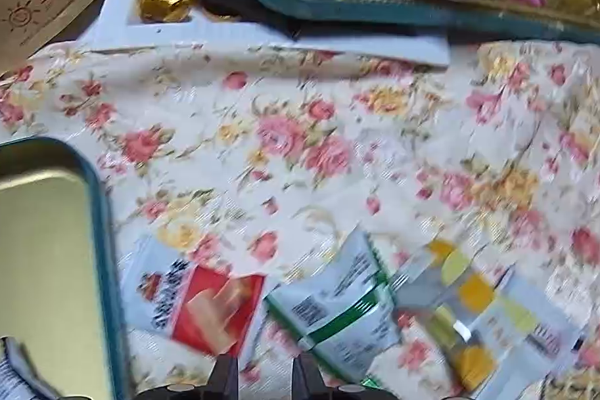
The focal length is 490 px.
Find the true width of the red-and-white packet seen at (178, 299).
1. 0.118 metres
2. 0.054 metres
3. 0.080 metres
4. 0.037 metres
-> 4. 0.037 metres
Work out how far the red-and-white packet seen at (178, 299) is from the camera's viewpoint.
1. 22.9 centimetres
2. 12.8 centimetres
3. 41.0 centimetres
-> 1. 22.9 centimetres
